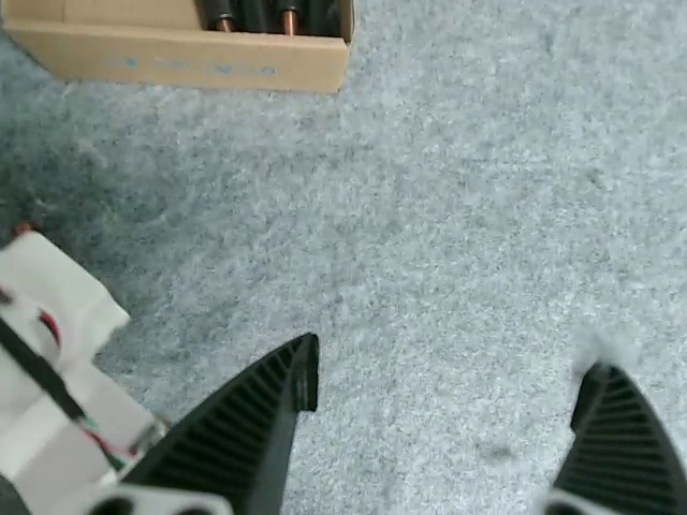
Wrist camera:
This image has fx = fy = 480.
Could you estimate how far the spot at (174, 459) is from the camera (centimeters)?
Around 8.2 centimeters.
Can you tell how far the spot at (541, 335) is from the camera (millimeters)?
Estimated at 286 millimeters.
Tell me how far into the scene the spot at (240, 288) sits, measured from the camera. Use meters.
Roughly 0.263 meters.
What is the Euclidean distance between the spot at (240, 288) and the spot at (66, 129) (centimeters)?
Best guess: 12.4 centimeters.
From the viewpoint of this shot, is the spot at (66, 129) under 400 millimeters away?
yes
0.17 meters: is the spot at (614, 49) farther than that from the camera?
yes
